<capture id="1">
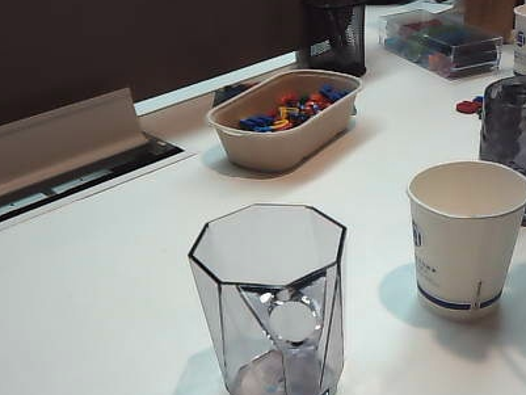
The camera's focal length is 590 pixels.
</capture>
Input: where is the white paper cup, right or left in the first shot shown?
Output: right
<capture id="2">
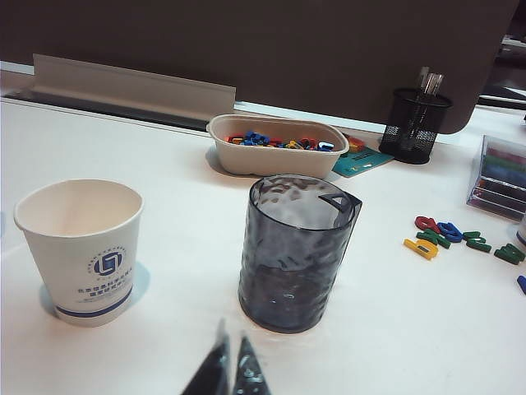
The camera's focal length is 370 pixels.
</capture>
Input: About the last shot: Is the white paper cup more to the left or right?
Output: left
